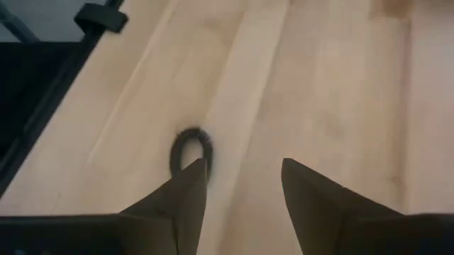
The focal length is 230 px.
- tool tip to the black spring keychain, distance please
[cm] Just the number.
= 10.8
